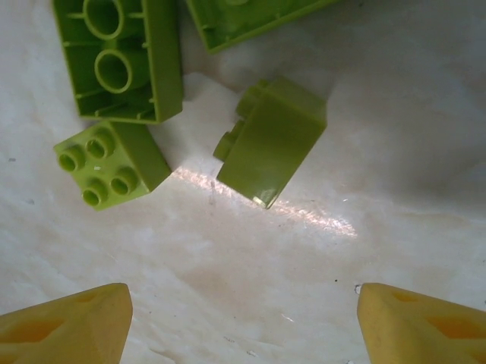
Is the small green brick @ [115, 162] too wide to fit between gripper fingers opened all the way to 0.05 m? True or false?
false
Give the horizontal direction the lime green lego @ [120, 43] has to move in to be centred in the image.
right
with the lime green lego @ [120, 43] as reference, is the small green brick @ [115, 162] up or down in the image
down
